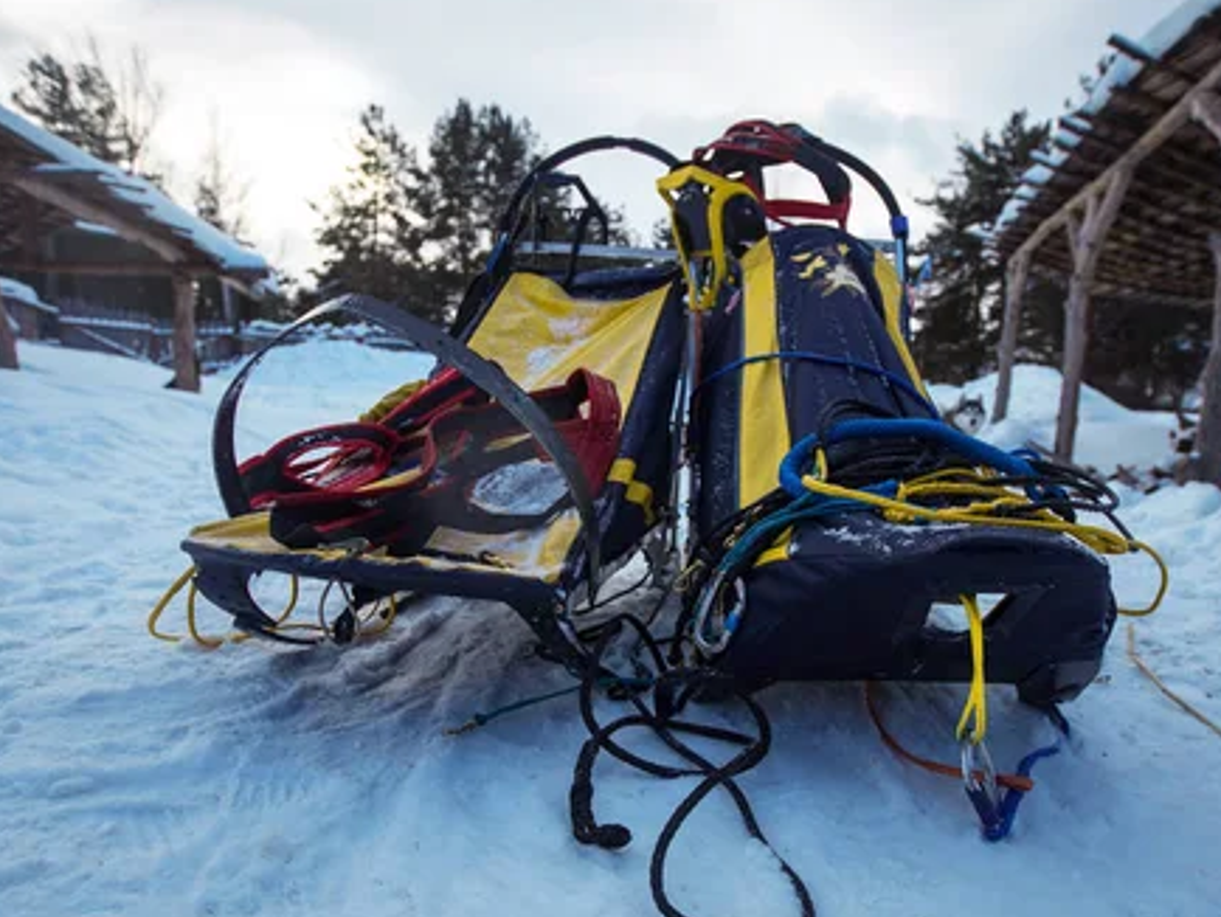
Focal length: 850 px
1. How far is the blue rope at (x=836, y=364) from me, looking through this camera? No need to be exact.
roughly 120 cm
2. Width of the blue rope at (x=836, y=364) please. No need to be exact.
roughly 1 cm
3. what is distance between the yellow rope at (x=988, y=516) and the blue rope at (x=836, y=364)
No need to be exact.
roughly 35 cm
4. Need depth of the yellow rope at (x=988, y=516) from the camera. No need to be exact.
roughly 95 cm
